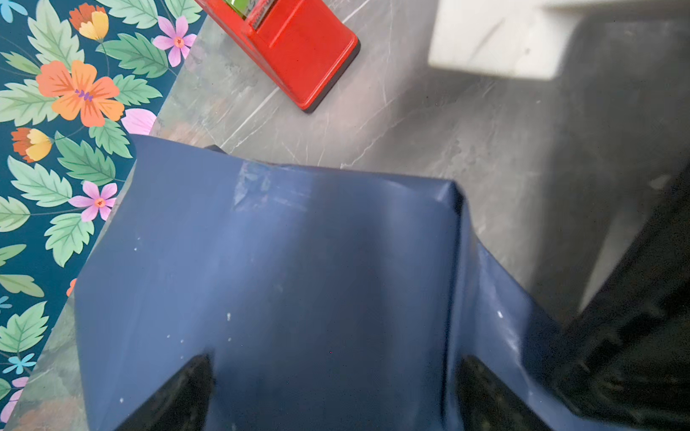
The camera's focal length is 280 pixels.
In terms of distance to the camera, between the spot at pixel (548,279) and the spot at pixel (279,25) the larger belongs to the spot at pixel (279,25).
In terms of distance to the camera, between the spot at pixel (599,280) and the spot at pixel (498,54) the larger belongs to the spot at pixel (599,280).
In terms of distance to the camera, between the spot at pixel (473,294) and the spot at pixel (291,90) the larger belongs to the spot at pixel (291,90).
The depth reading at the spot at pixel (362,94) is nineteen centimetres.
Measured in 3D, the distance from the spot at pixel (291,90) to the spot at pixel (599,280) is nineteen centimetres.
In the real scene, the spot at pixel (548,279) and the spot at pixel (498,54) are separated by nine centimetres, point to point.
